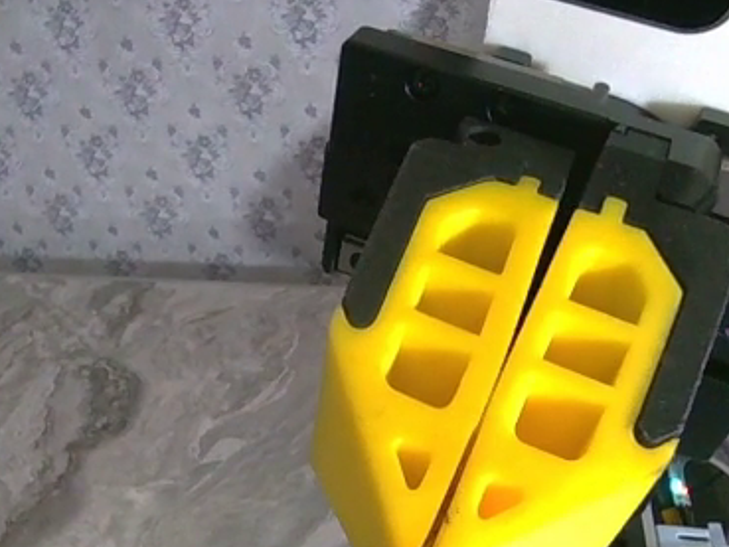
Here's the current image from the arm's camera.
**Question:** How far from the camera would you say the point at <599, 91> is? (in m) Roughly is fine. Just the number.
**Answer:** 0.15

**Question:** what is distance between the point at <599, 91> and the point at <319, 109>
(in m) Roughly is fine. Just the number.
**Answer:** 0.61

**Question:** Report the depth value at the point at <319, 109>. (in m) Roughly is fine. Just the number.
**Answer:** 0.75

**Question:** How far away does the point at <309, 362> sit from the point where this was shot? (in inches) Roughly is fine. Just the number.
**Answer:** 25

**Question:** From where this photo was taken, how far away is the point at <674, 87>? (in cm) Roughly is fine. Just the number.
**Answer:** 15

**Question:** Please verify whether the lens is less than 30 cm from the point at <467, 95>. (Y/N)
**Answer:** Y.

